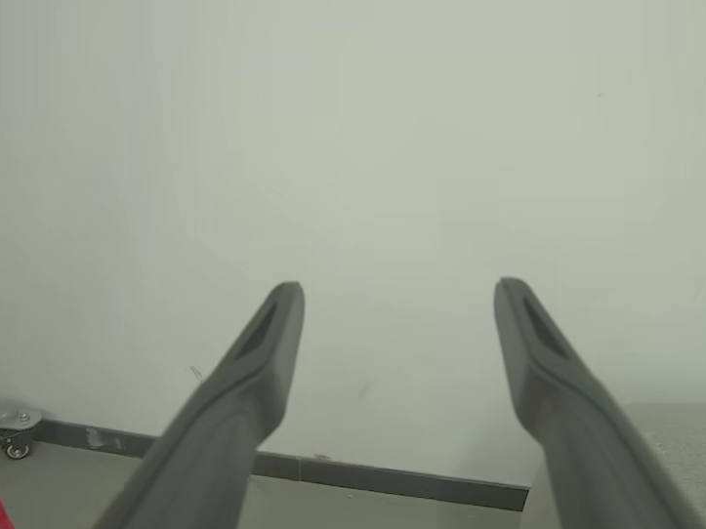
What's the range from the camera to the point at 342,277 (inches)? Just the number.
27.4

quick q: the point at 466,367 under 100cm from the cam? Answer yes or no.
yes

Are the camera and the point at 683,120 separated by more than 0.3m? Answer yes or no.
yes

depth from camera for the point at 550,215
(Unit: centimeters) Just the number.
60.8

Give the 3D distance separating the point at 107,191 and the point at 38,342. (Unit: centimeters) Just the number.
32.3

